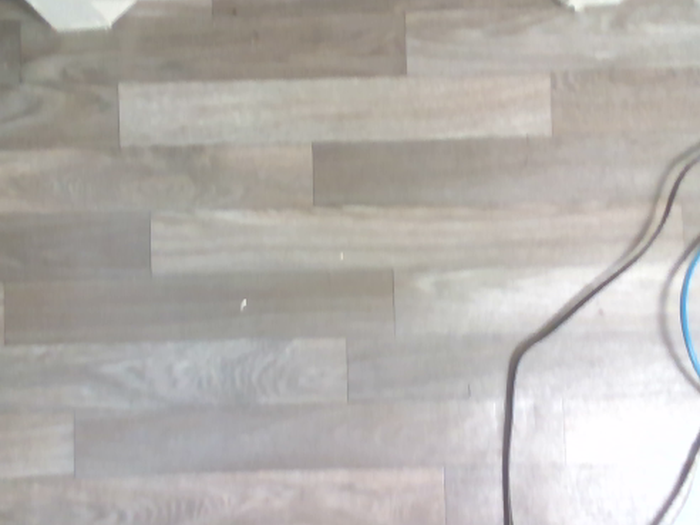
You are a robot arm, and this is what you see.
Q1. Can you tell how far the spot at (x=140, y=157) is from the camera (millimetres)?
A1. ~866 mm

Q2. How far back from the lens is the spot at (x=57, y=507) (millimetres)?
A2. ~860 mm

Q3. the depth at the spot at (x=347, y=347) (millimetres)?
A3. ~870 mm

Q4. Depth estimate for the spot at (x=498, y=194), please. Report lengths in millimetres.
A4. ~877 mm

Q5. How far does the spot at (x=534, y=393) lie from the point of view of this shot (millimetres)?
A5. ~876 mm

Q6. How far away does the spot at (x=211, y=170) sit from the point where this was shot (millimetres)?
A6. ~868 mm

